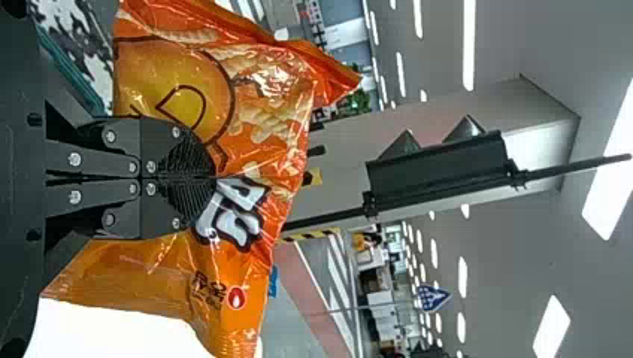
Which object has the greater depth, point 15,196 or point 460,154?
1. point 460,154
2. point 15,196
1
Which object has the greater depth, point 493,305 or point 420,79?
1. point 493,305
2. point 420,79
2
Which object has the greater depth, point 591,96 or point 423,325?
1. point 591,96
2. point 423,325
2
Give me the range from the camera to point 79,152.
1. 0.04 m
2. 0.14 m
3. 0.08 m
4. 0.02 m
2
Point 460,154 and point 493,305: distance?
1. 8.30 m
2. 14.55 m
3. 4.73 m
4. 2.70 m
3
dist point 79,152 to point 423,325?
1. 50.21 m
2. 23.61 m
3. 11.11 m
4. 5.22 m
3
